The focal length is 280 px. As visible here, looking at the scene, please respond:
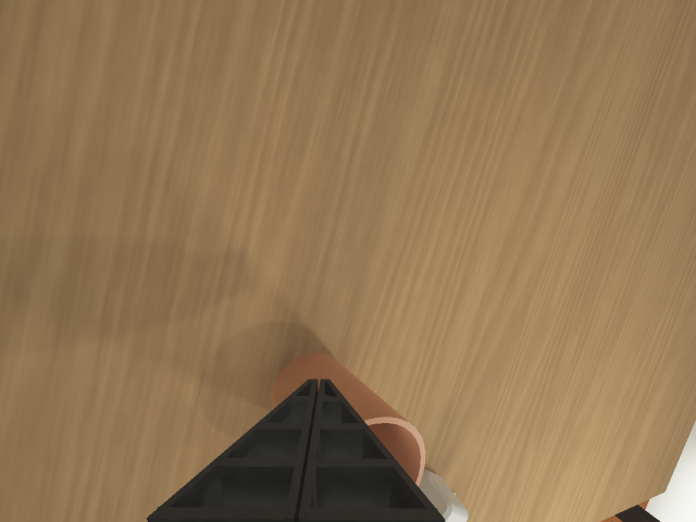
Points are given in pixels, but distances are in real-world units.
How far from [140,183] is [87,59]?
52 millimetres

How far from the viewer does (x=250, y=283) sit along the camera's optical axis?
168mm

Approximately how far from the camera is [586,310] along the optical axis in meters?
0.337

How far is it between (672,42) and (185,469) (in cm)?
58.2

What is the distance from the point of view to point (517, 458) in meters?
0.340

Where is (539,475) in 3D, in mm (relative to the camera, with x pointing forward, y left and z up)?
(375, -255, -285)

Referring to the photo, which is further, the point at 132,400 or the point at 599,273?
the point at 599,273

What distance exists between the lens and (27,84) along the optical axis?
0.378 ft

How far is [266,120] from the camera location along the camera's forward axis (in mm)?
154

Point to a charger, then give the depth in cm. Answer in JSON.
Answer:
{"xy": [443, 497], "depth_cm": 24.0}

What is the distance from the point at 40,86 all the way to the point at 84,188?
1.63 inches

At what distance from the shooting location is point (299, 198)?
0.557 ft

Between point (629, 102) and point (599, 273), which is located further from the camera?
point (599, 273)

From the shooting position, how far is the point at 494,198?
23.6 centimetres

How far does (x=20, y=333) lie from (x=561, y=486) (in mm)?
615

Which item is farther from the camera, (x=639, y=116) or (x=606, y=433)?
(x=606, y=433)

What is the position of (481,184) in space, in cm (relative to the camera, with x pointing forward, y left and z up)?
(22.7, -10.7, 6.2)

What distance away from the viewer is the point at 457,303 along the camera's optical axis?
9.61 inches
